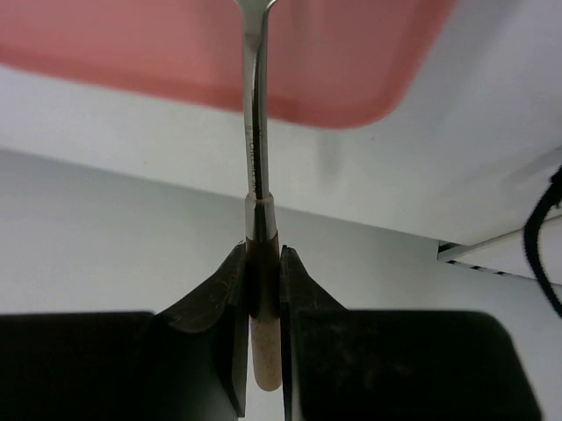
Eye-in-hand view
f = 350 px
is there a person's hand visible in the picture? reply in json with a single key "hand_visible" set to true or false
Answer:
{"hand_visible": false}
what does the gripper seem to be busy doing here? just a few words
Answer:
holding or moving a utensil
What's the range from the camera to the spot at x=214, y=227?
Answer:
41.4 cm
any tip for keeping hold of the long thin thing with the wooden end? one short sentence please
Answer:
grip it firmly by the handle so it doesn't twist or slip.
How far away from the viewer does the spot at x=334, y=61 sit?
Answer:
14.3 cm
